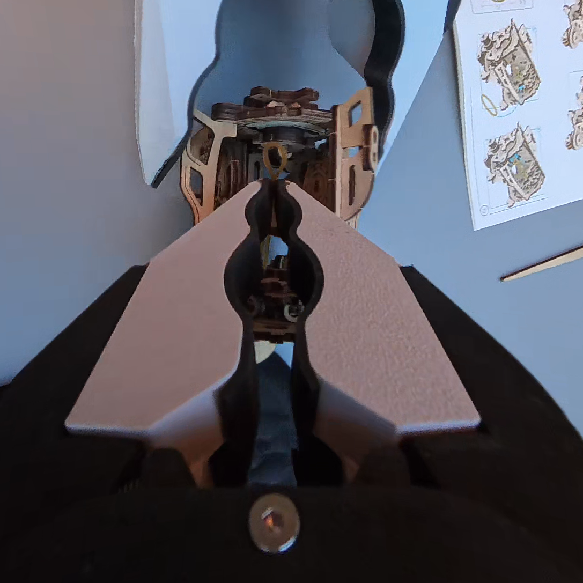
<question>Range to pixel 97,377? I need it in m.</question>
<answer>About 0.074 m.</answer>
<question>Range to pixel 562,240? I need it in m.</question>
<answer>About 0.283 m.</answer>
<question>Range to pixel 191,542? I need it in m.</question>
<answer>About 0.054 m.</answer>
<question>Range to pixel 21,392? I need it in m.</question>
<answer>About 0.072 m.</answer>
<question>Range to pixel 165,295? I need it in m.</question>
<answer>About 0.089 m.</answer>
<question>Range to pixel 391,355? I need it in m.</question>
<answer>About 0.079 m.</answer>
